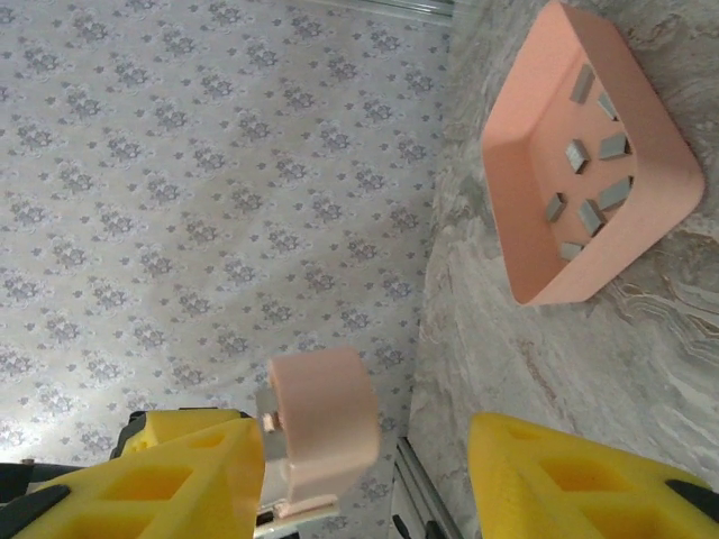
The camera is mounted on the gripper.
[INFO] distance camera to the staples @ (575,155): 12.1 in
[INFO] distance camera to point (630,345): 9.8 in
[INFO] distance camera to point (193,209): 27.4 in
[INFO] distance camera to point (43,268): 26.4 in
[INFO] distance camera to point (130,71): 26.6 in
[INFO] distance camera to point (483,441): 3.3 in
